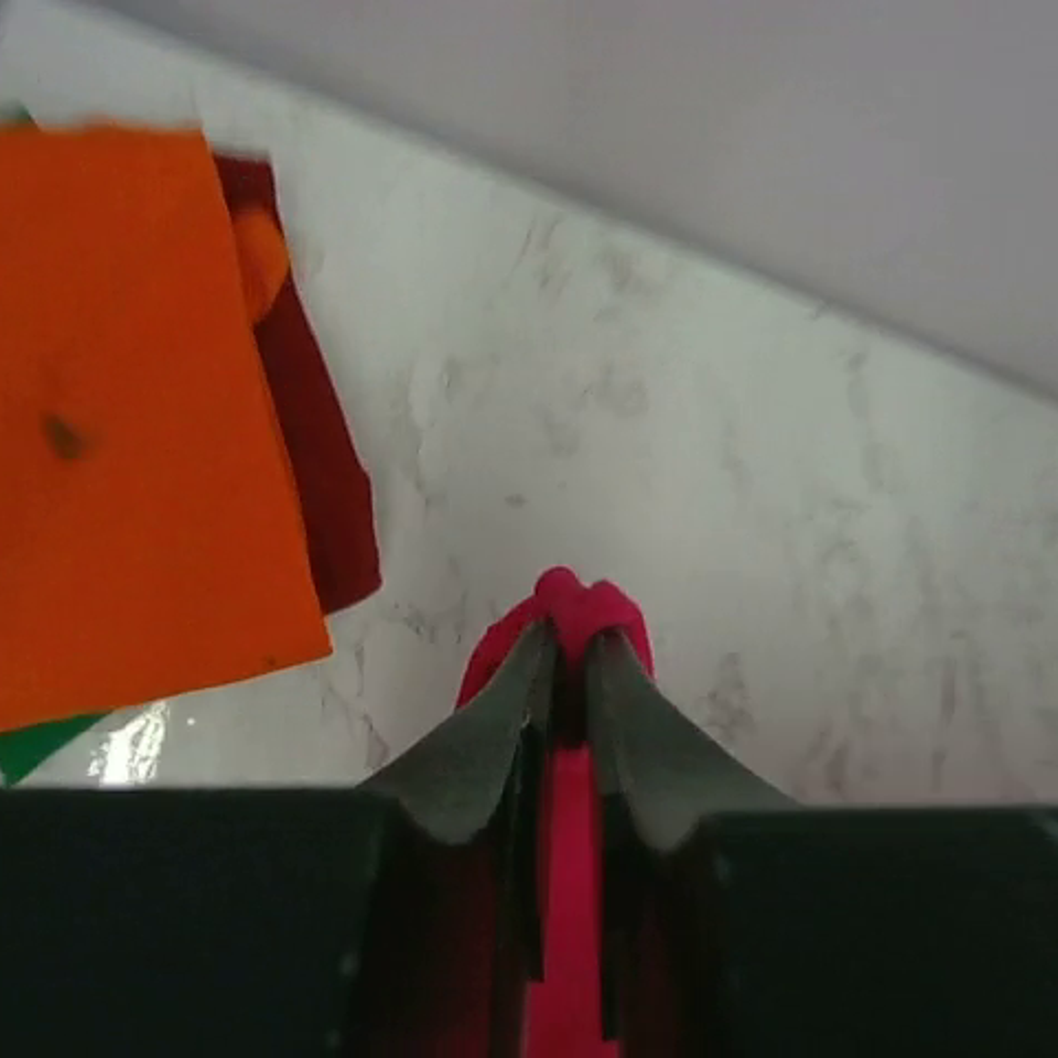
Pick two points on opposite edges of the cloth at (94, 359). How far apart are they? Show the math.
Actual size: about 19.9 cm
Edges: (94, 131), (94, 708)
Size in pixels = 708 - 131 = 577 px
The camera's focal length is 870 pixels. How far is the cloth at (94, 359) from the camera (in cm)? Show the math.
Depth = focal length * actual size / size in pixels = 870 * 19.9 / 577 = 30.0 cm
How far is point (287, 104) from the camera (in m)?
0.435
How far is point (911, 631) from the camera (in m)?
0.530
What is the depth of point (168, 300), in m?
0.302
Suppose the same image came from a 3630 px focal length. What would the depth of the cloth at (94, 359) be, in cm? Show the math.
Depth = focal length * actual size / size in pixels = 3630 * 19.9 / 577 = 125.2 cm
